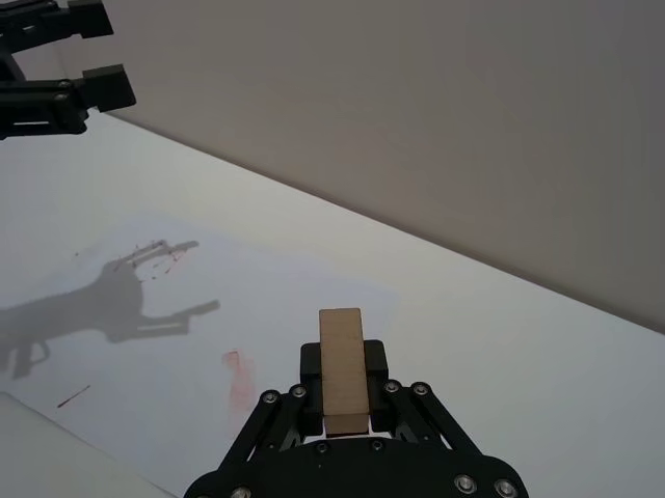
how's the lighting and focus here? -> Dim but usable, fairly soft focus
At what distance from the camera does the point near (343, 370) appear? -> 153 mm
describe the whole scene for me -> A black gripper at the bottom holds a tan wooden block above a white surface, with a plain greyish-beige wall behind. A second black gripper pokes in at the top left, and a gripper-shaped shadow falls on the left side. Pale paper with a few red smears and streaks lies on the surface.
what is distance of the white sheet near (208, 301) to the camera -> 332 mm
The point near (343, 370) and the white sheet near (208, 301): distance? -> 209 mm
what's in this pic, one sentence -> A black gripper holds a plain wooden block over a white surface with red marks, while another black gripper shows at the upper left.
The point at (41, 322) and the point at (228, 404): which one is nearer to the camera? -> the point at (228, 404)
